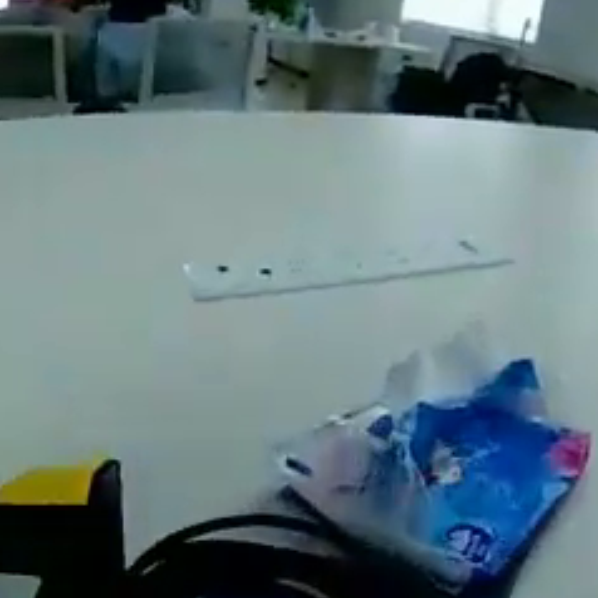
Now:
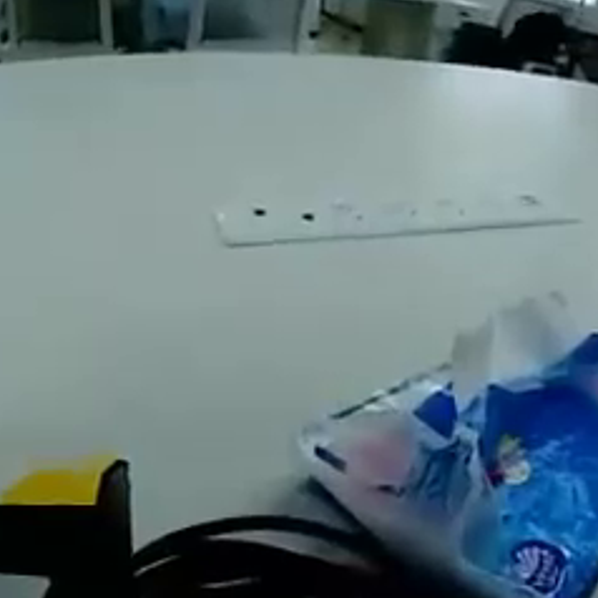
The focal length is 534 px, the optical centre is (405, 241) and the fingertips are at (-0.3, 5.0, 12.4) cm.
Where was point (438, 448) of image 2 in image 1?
[380, 450]
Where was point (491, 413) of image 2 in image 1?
[421, 424]
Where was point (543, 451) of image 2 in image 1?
[474, 458]
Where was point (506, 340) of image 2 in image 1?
[437, 369]
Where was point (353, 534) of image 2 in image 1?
[319, 525]
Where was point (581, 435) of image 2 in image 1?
[507, 445]
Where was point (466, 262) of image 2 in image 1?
[409, 305]
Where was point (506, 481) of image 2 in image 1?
[439, 481]
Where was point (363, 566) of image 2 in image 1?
[334, 554]
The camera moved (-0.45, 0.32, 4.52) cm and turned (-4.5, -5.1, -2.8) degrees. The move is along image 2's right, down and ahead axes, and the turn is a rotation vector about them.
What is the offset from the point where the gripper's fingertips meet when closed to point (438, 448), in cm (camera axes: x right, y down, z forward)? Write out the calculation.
Same point in image 1: (380, 450)
Lens distortion: small
Corrected for the turn = (380, 450) rotated by (4.5, 5.1, 2.8) degrees = (419, 403)
Disparity in y = 403 - 448 = -45 px
Pixels from centre = 403 - 241 = 162 px
Depth = (focal length * move down - pixels from centre * move ahead) / disparity = (534 * 0.32 - 162 * 4.52) / (-45) = (170.88 - 732.24) / (-45) = -561.36 / (-45) = 12.5 cm
Right of the camera ≈ 0.8 cm
Down from the camera ≈ 5.1 cm
From the fingertips = (right, down, depth) - fingertips = (0.8, 5.1, 12.5) - (-0.3, 5.0, 12.4) = (1.1, 0.1, 0.1) cm
Between the fingers? yes
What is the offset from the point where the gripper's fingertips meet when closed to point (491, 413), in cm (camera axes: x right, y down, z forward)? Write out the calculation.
Same point in image 1: (421, 424)
Lens distortion: small
Corrected for the turn = (421, 424) rotated by (4.5, 5.1, 2.8) degrees = (460, 381)
Disparity in y = 381 - 413 = -32 px
Pixels from centre = 381 - 241 = 140 px
Depth = (focal length * move down - pixels from centre * move ahead) / disparity = (534 * 0.32 - 140 * 4.52) / (-32) = (170.88 - 632.8) / (-32) = -461.92 / (-32) = 14.4 cm
Right of the camera ≈ 2.4 cm
Down from the camera ≈ 4.8 cm
From the fingertips = (right, down, depth) - fingertips = (2.4, 4.8, 14.4) - (-0.3, 5.0, 12.4) = (2.7, -0.2, 2.0) cm
Between the fingers? no
